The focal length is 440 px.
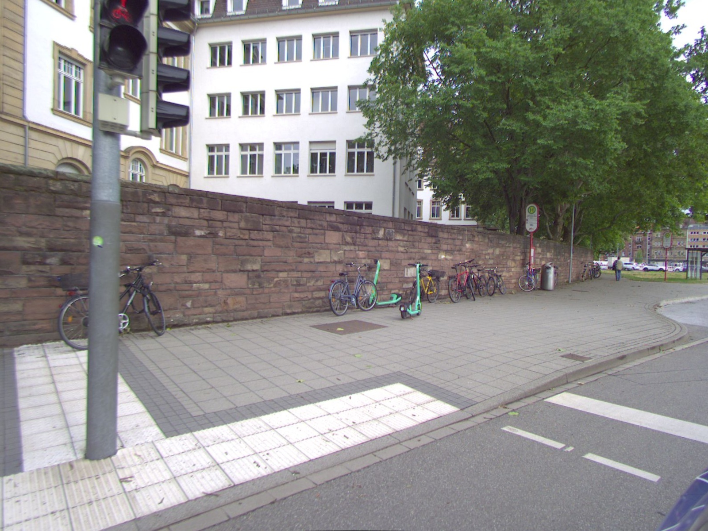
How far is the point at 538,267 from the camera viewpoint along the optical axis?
18.7 meters

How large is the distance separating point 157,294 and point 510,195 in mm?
20187

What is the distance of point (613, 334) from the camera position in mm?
8333

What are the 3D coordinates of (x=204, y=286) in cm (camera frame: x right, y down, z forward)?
(-259, 35, 763)

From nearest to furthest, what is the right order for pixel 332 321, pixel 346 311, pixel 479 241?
pixel 332 321
pixel 346 311
pixel 479 241

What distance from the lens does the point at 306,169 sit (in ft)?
86.0

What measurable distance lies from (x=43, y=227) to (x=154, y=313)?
1.93 meters

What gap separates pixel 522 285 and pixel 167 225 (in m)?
14.4

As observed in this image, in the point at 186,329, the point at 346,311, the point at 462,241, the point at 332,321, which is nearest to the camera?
the point at 186,329

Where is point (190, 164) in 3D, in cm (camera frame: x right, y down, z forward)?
(-1037, -619, 2798)

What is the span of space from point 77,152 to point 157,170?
17.9 ft

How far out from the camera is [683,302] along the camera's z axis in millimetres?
17638

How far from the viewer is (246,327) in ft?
24.4

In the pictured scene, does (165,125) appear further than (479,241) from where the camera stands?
No

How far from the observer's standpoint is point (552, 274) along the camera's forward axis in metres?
21.9

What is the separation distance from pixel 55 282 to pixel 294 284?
166 inches

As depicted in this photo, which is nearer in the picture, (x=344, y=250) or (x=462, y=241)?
(x=344, y=250)

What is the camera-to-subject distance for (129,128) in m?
3.22

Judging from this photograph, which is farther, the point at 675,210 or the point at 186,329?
the point at 675,210

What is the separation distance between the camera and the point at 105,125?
3033 mm

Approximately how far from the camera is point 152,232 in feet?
22.8

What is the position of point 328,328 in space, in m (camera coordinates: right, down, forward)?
(-0.44, 1.06, 7.71)

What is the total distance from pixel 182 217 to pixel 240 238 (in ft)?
3.72
